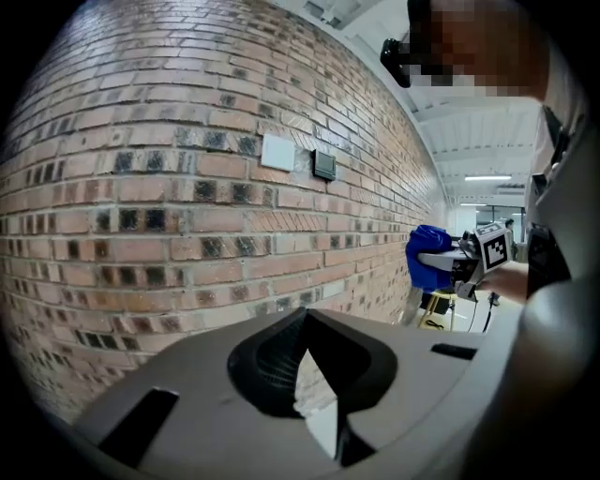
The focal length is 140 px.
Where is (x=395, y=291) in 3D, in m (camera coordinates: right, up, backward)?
(0.694, -0.389, -0.904)

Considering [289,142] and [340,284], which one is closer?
[289,142]

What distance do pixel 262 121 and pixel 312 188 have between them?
9.18 inches

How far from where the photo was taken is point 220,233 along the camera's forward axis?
28.6 cm

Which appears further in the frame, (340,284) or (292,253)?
(340,284)

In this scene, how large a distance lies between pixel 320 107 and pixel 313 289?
63.5cm

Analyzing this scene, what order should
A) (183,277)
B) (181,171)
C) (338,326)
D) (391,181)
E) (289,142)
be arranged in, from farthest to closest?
1. (391,181)
2. (289,142)
3. (183,277)
4. (181,171)
5. (338,326)

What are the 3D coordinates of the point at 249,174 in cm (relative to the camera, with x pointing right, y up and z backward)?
(-12.2, 15.1, -30.6)

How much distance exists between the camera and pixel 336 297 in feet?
1.703

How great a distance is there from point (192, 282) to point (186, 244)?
0.281 feet

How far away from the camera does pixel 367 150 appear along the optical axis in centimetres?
55.7

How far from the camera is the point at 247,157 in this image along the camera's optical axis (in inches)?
11.64

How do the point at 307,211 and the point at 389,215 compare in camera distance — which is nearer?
the point at 307,211

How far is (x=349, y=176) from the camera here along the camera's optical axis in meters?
0.495

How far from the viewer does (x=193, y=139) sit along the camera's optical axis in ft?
0.730

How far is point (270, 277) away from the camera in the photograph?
0.363m

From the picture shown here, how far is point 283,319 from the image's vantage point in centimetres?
8.7

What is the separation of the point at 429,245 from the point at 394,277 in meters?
0.794

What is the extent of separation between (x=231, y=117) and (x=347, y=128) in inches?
17.35

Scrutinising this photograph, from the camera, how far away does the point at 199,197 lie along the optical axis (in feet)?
0.826

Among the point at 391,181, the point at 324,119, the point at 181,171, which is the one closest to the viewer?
the point at 181,171

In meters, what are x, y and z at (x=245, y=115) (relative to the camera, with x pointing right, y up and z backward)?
(-0.141, 0.307, -0.273)

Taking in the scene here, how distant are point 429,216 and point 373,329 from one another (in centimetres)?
217.9
